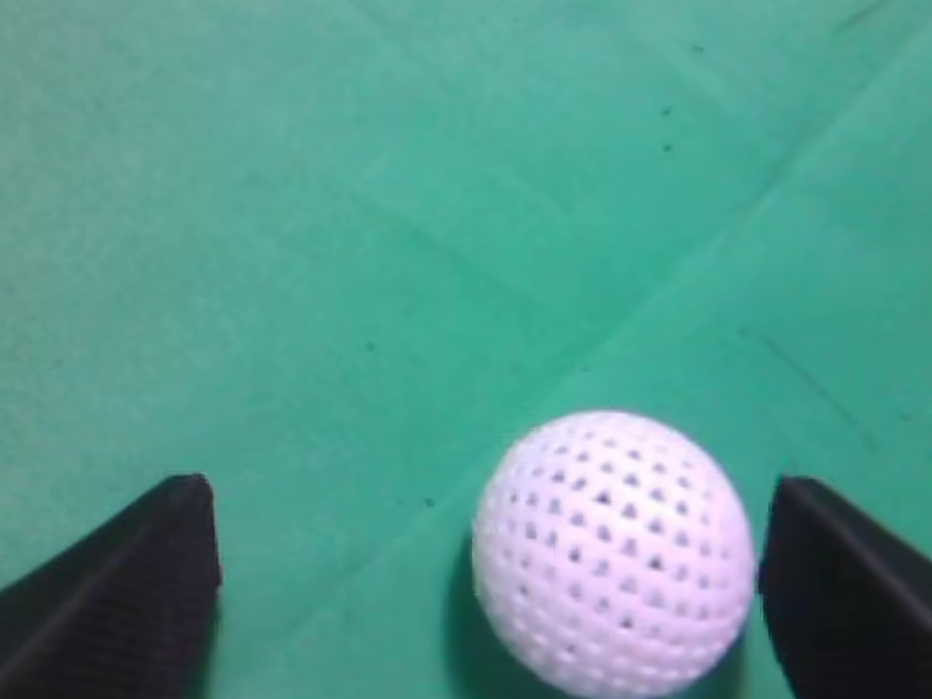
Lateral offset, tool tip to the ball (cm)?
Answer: 1.5 right
